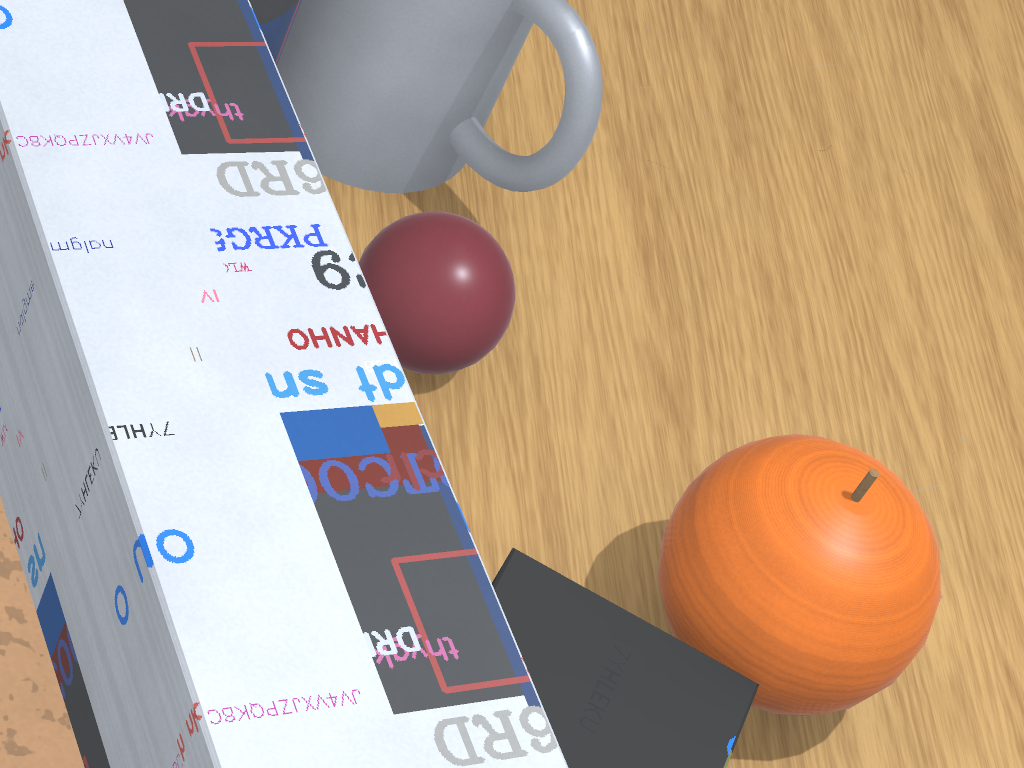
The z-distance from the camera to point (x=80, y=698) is 43 cm.
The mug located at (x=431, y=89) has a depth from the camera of 67 cm.
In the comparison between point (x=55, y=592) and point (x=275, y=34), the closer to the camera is point (x=55, y=592).
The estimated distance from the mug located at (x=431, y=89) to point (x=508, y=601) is 16 cm.
